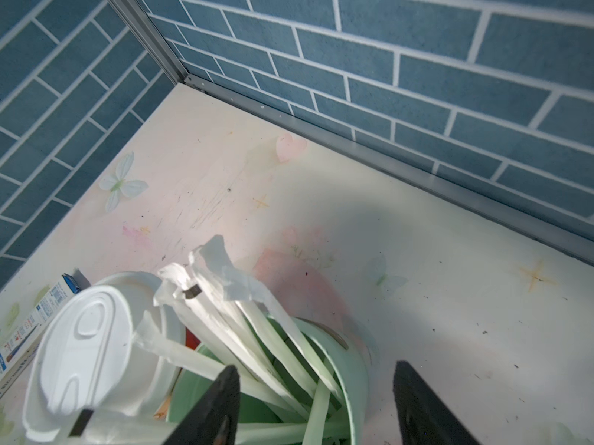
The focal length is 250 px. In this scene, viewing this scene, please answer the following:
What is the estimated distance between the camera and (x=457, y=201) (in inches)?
11.84

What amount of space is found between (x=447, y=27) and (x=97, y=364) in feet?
1.025

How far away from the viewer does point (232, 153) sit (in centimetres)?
42.5

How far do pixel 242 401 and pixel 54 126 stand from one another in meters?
0.569

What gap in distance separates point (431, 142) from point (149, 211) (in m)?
0.432

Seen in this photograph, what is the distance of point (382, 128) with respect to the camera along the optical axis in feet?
1.068

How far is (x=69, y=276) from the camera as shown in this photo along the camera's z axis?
1.335 ft

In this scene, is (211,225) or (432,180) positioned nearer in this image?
(432,180)

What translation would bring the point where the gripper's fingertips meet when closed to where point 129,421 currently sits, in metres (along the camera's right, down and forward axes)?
(-0.086, 0.035, 0.028)

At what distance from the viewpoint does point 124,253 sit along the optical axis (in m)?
0.408

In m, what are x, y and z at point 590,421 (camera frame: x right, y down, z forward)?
(0.251, 0.158, 0.194)

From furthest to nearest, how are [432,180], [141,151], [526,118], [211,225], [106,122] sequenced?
1. [106,122]
2. [141,151]
3. [211,225]
4. [432,180]
5. [526,118]

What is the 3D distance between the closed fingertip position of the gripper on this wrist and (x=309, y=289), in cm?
21.2

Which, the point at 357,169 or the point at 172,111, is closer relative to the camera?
the point at 357,169

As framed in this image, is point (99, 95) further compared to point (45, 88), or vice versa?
point (99, 95)

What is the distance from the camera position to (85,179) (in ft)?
1.765

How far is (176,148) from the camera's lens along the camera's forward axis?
468 millimetres

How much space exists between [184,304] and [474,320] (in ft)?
0.893

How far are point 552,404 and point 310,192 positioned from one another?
318mm

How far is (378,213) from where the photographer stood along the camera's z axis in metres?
0.315

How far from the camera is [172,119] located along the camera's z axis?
0.500 metres

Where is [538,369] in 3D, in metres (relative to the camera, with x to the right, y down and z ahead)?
(0.225, 0.127, 0.216)

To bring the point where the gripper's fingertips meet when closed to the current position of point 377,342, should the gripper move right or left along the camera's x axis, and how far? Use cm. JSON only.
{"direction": "right", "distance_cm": 8.1}

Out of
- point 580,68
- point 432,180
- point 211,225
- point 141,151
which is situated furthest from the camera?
point 141,151

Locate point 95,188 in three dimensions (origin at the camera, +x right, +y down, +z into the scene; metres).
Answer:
(-0.372, -0.058, 0.487)

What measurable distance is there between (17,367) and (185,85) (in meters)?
0.511

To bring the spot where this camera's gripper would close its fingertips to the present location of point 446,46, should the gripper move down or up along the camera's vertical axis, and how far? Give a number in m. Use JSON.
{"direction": "up", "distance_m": 0.189}
